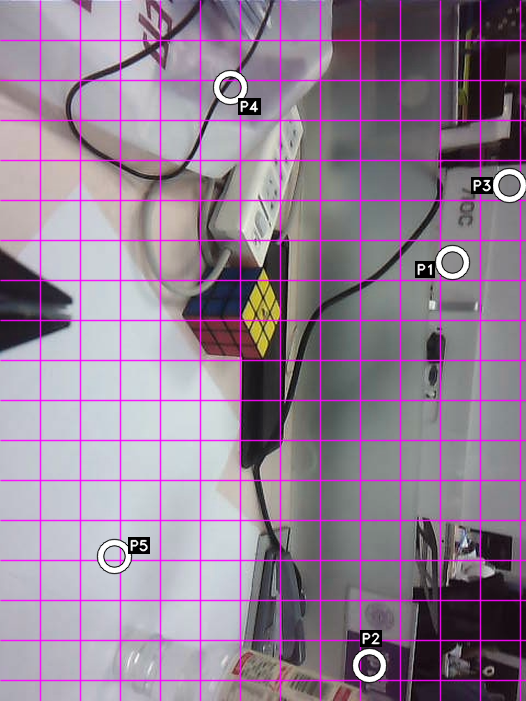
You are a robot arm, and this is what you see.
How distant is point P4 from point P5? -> 14.2 inches
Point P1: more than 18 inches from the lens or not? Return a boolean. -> true
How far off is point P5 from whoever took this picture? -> 14.3 inches
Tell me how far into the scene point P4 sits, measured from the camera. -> 14.9 inches
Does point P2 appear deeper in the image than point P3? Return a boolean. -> false
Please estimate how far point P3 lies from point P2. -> 27.4 inches
